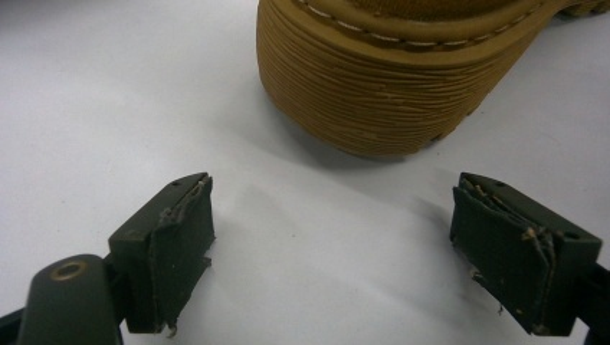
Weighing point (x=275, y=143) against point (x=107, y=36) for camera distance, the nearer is point (x=275, y=143).
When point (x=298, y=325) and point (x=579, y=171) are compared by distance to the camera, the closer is point (x=298, y=325).
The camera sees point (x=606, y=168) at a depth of 11.7 centimeters.
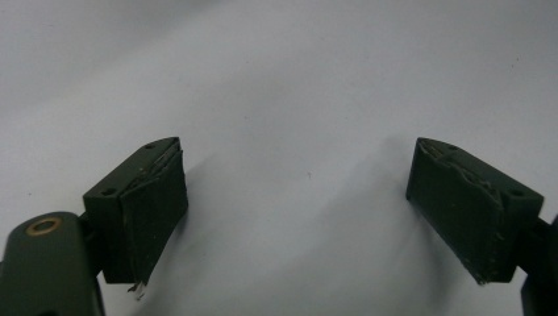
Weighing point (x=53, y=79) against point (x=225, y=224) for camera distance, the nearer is point (x=225, y=224).
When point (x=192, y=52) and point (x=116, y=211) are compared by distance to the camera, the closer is point (x=116, y=211).
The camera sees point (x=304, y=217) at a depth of 9.9 centimeters.
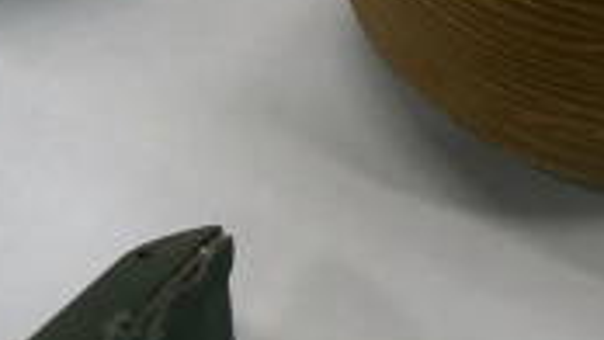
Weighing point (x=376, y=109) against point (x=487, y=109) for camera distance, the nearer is point (x=487, y=109).
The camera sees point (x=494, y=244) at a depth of 11.0 centimeters.
